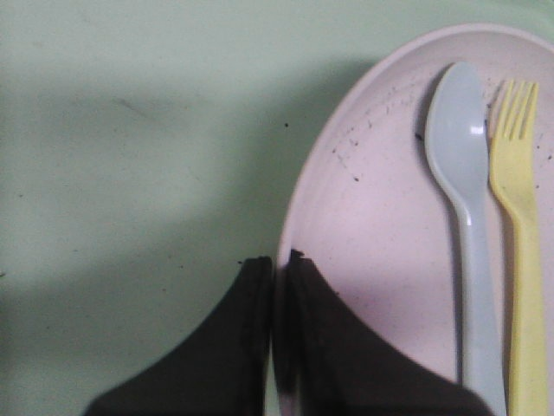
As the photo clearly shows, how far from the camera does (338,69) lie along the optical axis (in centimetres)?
23.0

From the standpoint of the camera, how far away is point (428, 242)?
0.181 meters

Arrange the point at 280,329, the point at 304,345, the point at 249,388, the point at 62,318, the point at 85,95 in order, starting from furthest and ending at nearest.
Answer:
the point at 85,95
the point at 62,318
the point at 280,329
the point at 304,345
the point at 249,388

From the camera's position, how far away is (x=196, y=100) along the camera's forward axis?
195 millimetres

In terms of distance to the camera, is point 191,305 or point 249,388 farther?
point 191,305

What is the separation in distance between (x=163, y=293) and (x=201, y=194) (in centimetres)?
4.4

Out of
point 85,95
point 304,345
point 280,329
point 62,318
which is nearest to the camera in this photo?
point 304,345

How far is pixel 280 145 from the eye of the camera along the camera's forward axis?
20.6 centimetres

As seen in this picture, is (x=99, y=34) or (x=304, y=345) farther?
(x=99, y=34)

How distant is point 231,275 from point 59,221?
0.233 feet

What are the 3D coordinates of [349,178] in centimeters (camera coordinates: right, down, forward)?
(2.7, -0.4, 16.2)

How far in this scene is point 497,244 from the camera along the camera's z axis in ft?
0.645

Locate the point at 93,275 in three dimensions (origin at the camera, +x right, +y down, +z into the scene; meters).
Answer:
(-0.070, 0.033, 0.162)

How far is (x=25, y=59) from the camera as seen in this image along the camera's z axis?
16.9 centimetres

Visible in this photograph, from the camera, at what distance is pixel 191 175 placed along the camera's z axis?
0.610 feet

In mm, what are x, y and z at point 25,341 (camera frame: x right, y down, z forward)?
(-88, 53, 149)

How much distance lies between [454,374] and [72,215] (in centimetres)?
16.9

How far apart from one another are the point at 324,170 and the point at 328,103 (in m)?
0.077

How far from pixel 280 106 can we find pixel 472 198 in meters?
0.098

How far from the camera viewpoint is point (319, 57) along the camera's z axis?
0.227 meters

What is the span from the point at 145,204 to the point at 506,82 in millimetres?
165

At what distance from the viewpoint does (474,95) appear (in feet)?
0.604

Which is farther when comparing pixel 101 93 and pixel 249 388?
pixel 101 93
